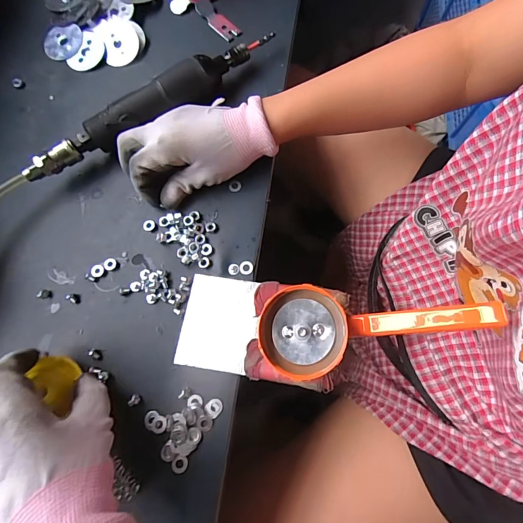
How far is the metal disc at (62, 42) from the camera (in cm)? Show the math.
Opposite edges: (43, 42), (82, 42)
True size: about 4.4 cm
Size in the image = 82 - 43 = 39 px
Focal length: about 340 px
Depth = focal length * true size / size in the image = 340 * 4.4 / 39 = 38.4 cm
